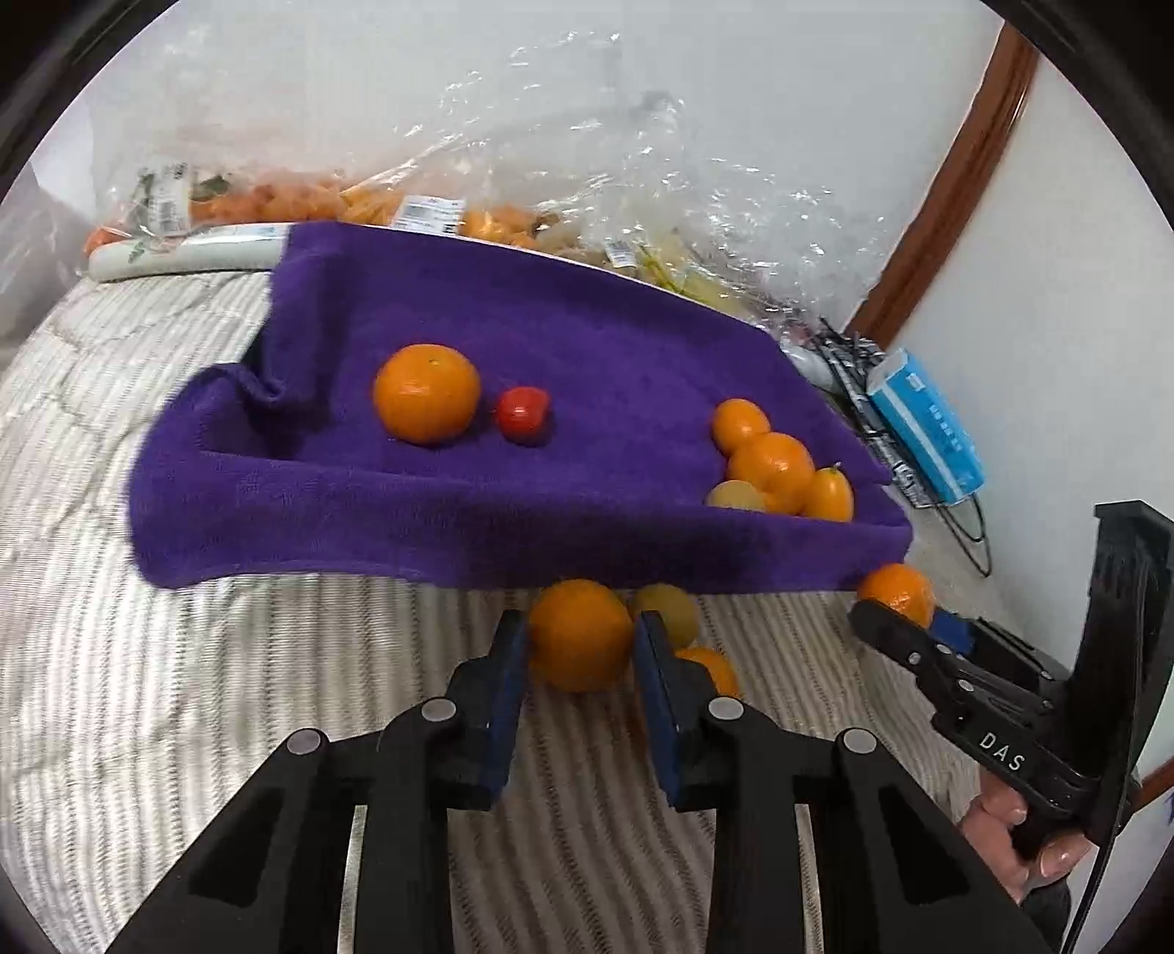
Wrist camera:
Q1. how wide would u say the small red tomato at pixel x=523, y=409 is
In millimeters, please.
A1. approximately 22 mm

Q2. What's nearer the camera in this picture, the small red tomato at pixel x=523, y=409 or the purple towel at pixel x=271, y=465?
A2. the purple towel

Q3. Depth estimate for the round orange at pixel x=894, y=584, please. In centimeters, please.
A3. approximately 16.5 cm

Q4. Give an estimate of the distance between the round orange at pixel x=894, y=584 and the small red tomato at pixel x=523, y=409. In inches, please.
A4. approximately 7.1 in

